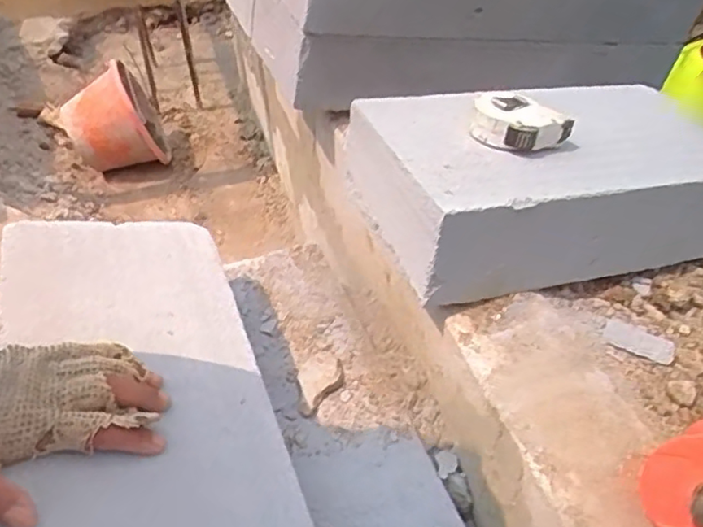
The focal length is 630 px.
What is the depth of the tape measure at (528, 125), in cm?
56.6
